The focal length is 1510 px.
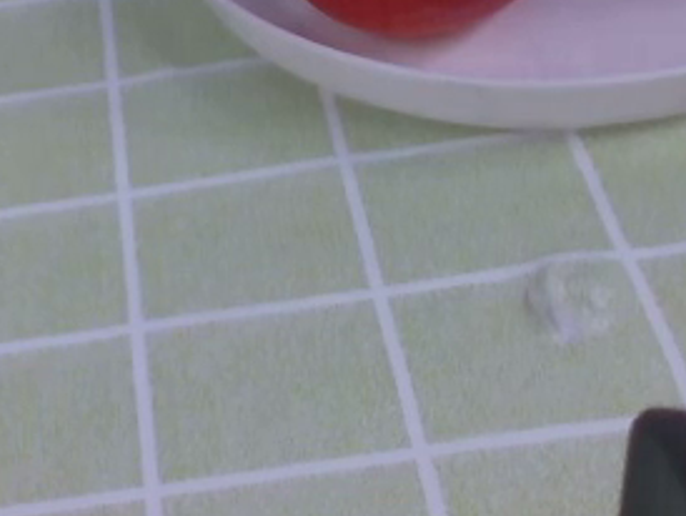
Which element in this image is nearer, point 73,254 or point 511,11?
point 73,254

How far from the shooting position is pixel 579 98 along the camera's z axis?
1.043ft

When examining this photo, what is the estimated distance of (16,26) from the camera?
0.371 m

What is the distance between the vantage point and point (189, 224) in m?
0.318

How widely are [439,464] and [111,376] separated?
0.212 ft

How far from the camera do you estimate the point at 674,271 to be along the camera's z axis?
0.303m

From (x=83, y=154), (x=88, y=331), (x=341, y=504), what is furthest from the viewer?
(x=83, y=154)

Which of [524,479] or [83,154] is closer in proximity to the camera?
[524,479]

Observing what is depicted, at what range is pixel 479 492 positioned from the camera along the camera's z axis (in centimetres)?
26.8

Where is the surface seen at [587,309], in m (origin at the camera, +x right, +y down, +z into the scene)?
(0.046, 0.010, 0.297)

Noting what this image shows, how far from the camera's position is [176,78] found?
353 millimetres

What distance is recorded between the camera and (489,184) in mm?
323

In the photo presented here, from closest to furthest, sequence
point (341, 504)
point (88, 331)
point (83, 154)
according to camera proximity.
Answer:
1. point (341, 504)
2. point (88, 331)
3. point (83, 154)

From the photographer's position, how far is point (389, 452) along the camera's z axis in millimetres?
275

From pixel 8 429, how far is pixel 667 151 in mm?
148

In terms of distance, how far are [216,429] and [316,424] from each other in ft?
0.060

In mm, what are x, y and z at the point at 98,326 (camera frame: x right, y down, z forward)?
(-48, 14, 299)

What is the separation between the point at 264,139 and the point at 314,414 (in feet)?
0.259

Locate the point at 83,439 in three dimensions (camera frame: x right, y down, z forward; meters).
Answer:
(-0.048, 0.034, 0.279)

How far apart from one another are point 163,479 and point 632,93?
0.412 feet

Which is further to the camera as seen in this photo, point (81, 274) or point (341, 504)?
point (81, 274)

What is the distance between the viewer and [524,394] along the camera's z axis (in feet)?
0.929
